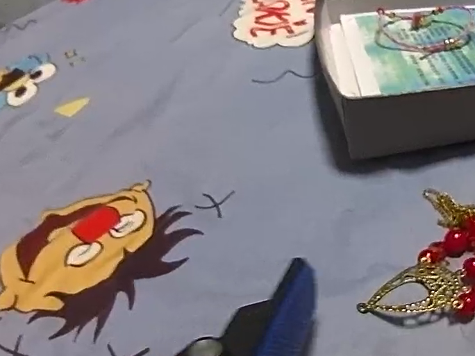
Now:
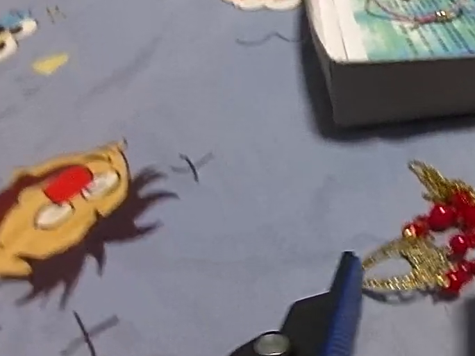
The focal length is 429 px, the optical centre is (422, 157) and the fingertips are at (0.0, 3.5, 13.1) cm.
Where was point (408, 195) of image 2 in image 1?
[423, 222]
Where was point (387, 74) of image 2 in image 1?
[399, 105]
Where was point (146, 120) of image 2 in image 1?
[168, 160]
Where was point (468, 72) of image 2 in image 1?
out of view
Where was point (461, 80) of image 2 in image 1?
[471, 106]
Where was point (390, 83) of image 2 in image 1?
[402, 114]
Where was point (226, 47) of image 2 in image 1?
[242, 86]
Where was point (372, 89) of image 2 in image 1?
[385, 121]
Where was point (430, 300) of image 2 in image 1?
[446, 323]
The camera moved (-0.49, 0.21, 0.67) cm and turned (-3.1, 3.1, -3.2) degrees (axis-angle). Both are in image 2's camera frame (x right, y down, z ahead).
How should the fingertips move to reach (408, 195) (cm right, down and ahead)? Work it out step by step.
In image 1: (423, 222)
Lens distortion: small
Corrected for the turn = (423, 222) rotated by (3.1, -3.1, 3.2) degrees = (397, 198)
Shift in x = 397 − 408 = -11 px
Pixels from centre = 397 − 422 = -25 px
Depth = (focal length × move right − pixels from centre × move ahead) / shift = (429 × (-0.49) − (-25) × 0.67) / (-11) = (-210.21 − (-16.75)) / (-11) = -193.46 / (-11) = 17.6 cm
Right of the camera = (x − centre x) × depth / focal length = (408 − 422) × 17.6 / 429 = -0.6 cm
Down from the camera = (y − centre y) × depth / focal length = (195 − 157) × 17.6 / 429 = 1.6 cm
Offset = (right, down, depth) − fingertips = (-0.6, 1.6, 17.6) − (0.0, 3.5, 13.1) = (-0.6, -1.9, 4.5) cm
Between the fingers? no
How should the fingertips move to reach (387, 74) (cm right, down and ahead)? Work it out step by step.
In image 1: (399, 105)
Lens distortion: small
Corrected for the turn = (399, 105) rotated by (3.1, -3.1, 3.2) degrees = (379, 79)
Shift in x = 379 − 387 = -8 px, too small to triangulate
Estimated depth ≈ 18.5 cm
Right of the camera = (x − centre x) × depth / focal length = (387 − 422) × 18.5 / 429 = -1.5 cm
Down from the camera = (y − centre y) × depth / focal length = (74 − 157) × 18.5 / 429 = -3.6 cm
Offset = (right, down, depth) − fingertips = (-1.5, -3.6, 18.5) − (0.0, 3.5, 13.1) = (-1.5, -7.1, 5.4) cm
Between the fingers? no
